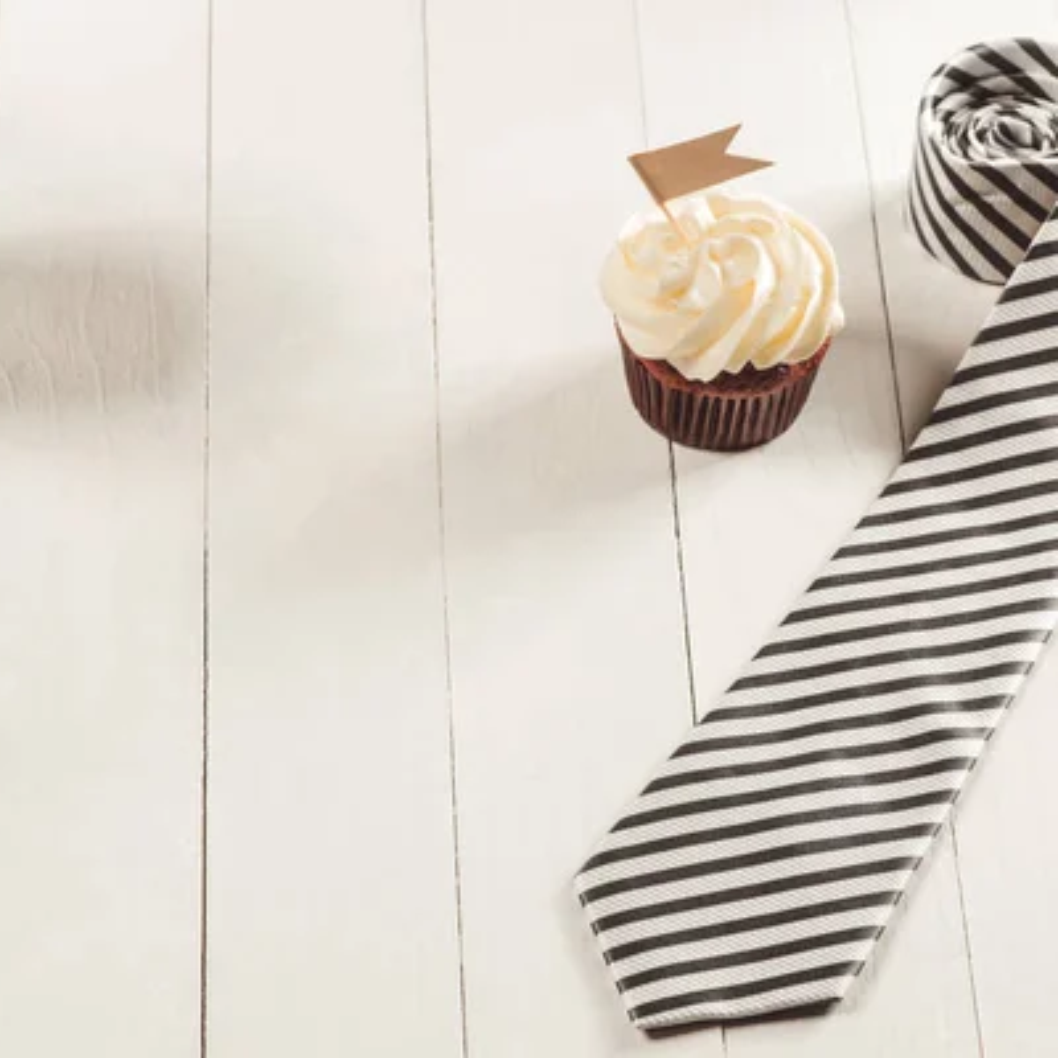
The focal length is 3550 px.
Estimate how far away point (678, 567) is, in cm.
98.9
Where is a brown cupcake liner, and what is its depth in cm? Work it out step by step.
Position in the image: (720, 400)
Endpoints: (633, 400), (805, 400)
Size in the image = 805 - 633 = 172 px
Physical size: about 4.8 cm
Depth = focal length * physical size / size in the image = 3550 * 4.8 / 172 = 99.1 cm
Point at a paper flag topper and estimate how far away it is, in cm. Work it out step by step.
Position in the image: (691, 165)
Endpoints: (641, 178), (768, 162)
Size in the image = sqrt((768 - 641)^2 + (178 - 162)^2) = 128 px
Physical size: about 3.5 cm
Depth = focal length * physical size / size in the image = 3550 * 3.5 / 128 = 97.1 cm
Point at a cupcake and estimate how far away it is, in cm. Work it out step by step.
Position in the image: (723, 316)
Endpoints: (718, 450), (726, 194)
Size in the image = sqrt((726 - 718)^2 + (450 - 194)^2) = 256 px
Physical size: about 7.0 cm
Depth = focal length * physical size / size in the image = 3550 * 7.0 / 256 = 97.1 cm
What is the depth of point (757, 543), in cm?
99.5
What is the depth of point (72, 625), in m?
0.97
